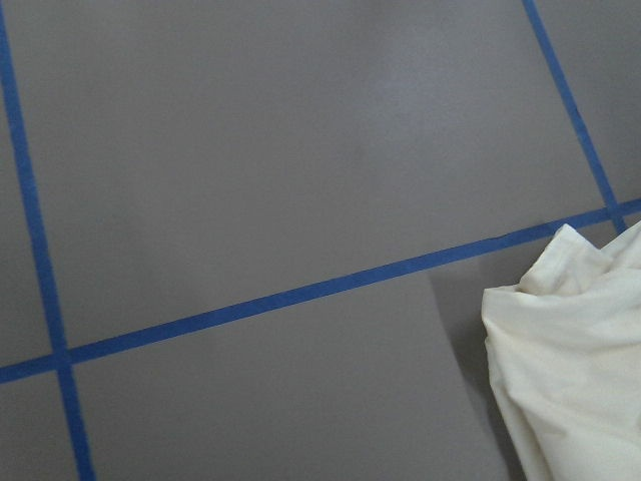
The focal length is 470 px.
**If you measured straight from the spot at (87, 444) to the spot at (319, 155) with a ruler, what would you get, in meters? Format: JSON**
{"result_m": 0.239}

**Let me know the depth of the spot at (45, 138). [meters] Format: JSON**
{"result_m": 0.316}

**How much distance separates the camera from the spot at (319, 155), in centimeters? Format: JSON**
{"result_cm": 33.3}

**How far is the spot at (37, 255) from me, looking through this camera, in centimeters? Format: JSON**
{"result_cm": 30.2}

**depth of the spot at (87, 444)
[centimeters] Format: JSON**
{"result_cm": 28.5}

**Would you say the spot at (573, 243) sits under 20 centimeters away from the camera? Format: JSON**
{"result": false}

